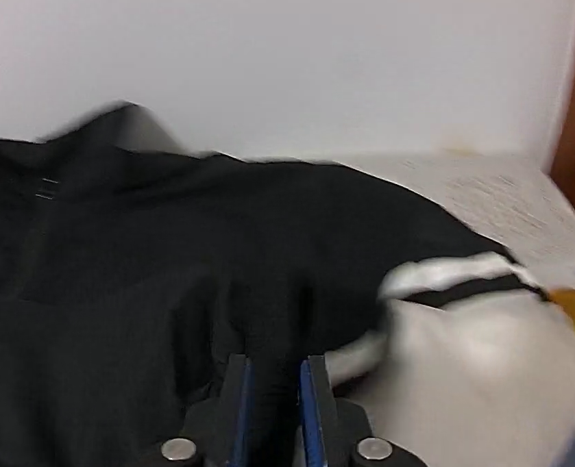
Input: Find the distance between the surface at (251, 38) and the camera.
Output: 12.8 inches.
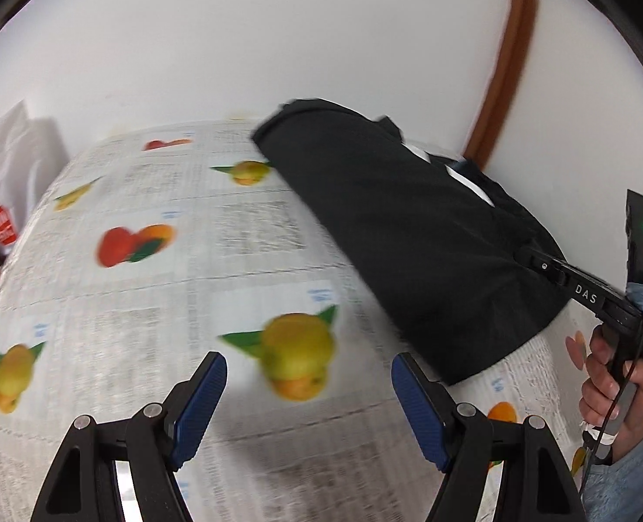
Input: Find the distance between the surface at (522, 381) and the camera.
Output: 6.5 inches.
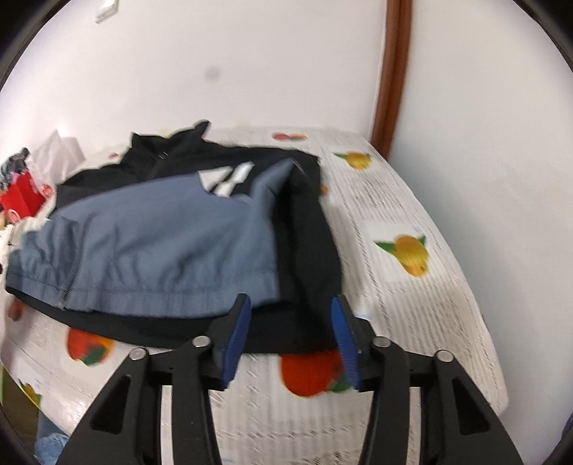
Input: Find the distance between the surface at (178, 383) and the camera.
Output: 2.1 inches.
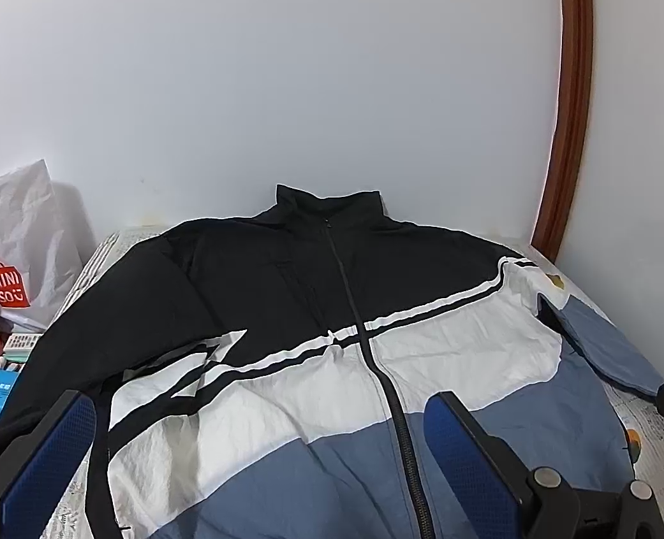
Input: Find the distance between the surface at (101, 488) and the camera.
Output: 9.3 inches.
